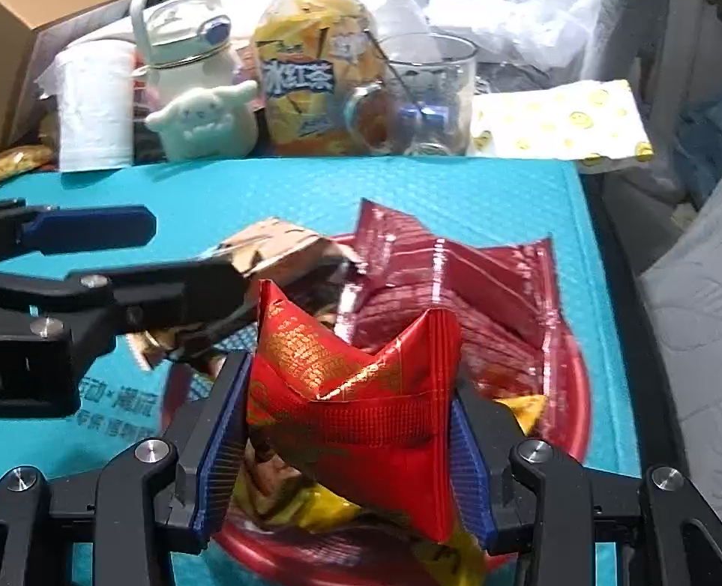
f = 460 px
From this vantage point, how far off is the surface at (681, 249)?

~45.1 cm

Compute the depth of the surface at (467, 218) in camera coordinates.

~31.0 cm

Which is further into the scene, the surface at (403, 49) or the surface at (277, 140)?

The surface at (277, 140)

